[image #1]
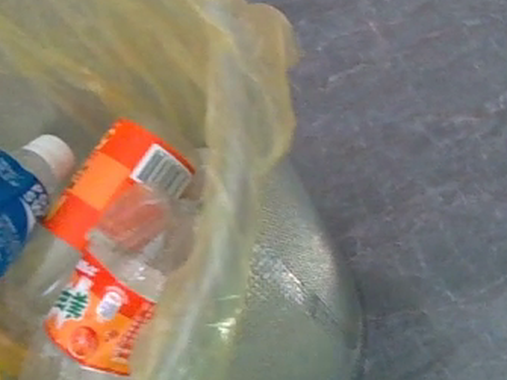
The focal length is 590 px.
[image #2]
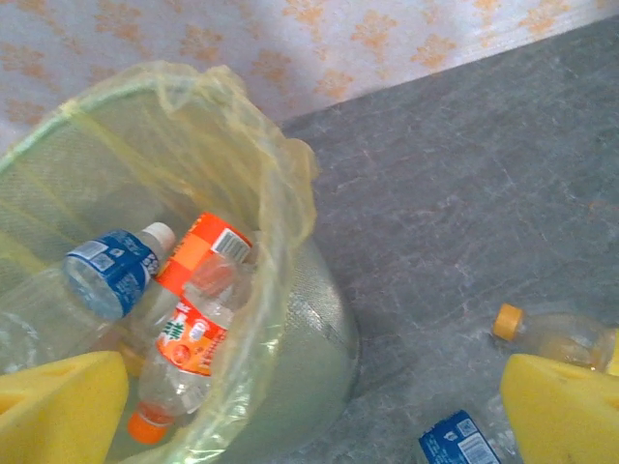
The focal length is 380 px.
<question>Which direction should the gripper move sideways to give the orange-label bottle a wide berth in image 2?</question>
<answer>right</answer>
